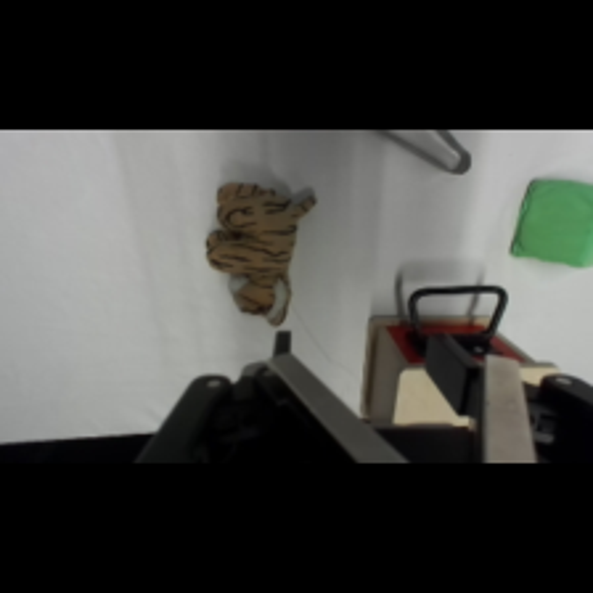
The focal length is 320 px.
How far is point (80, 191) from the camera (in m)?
0.318
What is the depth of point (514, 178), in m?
0.327
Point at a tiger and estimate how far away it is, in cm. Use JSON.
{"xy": [255, 244], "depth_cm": 28.5}
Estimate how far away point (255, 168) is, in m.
0.315
